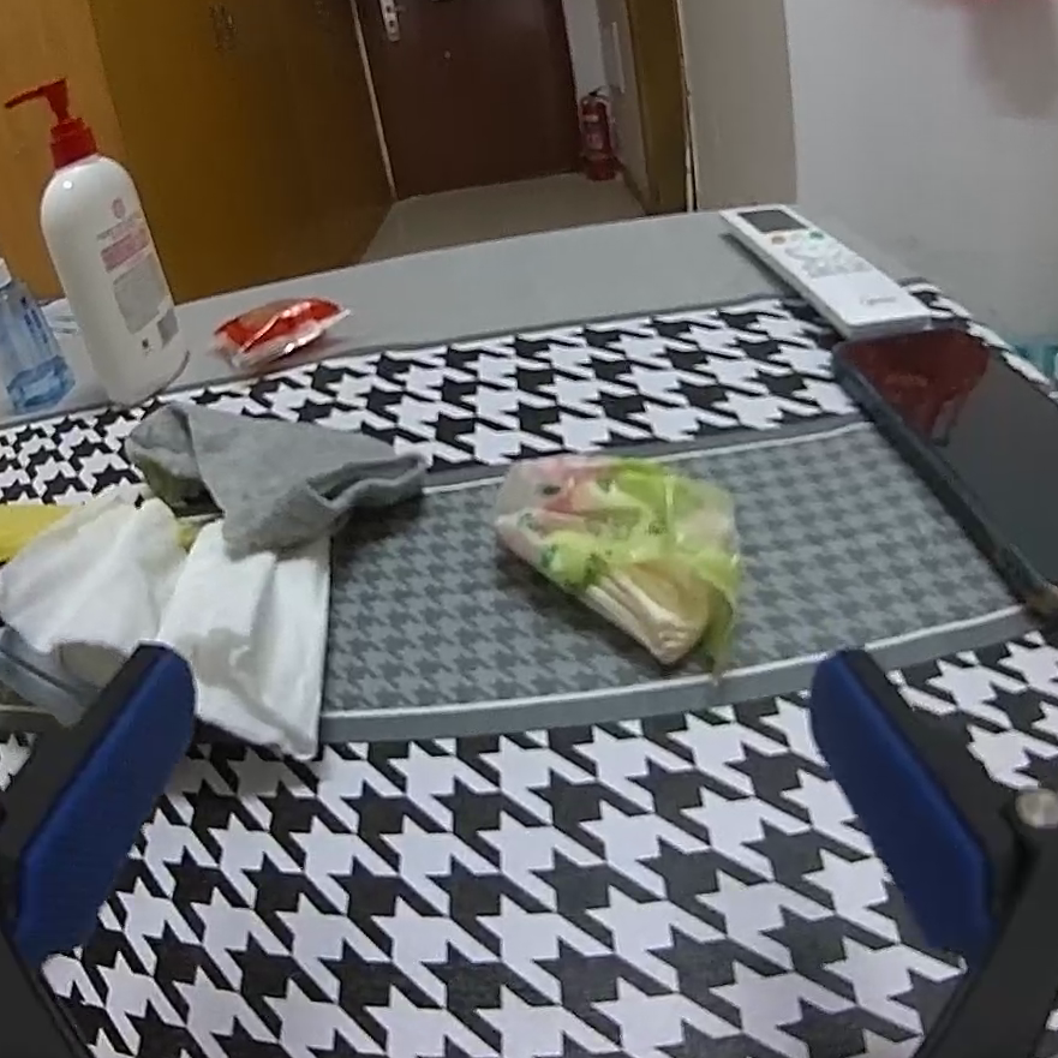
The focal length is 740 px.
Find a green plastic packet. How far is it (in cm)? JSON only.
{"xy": [620, 535], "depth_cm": 20.2}
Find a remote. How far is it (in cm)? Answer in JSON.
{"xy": [824, 278], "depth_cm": 34.8}
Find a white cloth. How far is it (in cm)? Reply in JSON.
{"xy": [187, 597], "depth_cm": 19.0}
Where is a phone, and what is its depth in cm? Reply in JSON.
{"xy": [1003, 450], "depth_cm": 22.0}
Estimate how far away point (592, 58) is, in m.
3.414
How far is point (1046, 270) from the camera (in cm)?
124.3
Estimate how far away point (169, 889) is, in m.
0.151
